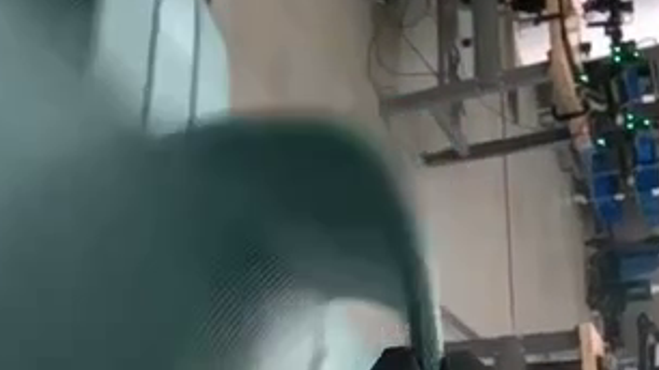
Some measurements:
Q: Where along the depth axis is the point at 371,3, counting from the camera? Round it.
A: 3.29 m
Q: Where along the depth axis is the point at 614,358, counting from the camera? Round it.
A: 2.69 m
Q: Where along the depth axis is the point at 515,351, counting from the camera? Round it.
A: 2.68 m
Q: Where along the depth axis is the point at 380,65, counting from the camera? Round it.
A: 3.23 m
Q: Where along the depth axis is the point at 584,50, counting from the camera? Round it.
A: 3.32 m
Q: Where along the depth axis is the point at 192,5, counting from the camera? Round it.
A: 0.21 m
